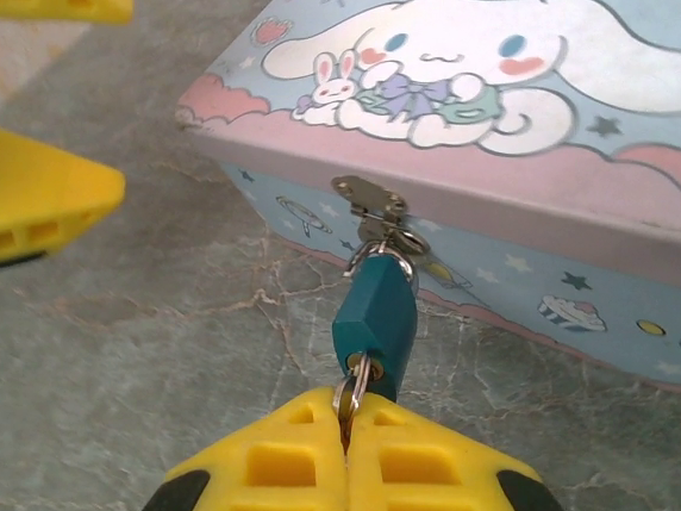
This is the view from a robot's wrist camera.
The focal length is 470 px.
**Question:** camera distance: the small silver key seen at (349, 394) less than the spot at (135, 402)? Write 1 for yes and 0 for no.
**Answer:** 1

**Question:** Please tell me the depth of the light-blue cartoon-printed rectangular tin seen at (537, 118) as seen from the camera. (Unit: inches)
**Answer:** Around 3.8 inches.

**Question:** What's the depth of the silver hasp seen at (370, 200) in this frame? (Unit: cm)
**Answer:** Looks like 11.9 centimeters.

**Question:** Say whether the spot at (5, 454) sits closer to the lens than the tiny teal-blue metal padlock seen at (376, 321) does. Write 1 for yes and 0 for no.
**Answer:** 0

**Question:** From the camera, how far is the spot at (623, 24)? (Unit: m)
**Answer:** It's about 0.102 meters away.

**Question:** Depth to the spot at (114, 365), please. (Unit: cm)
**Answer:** It's roughly 21.0 centimeters from the lens.

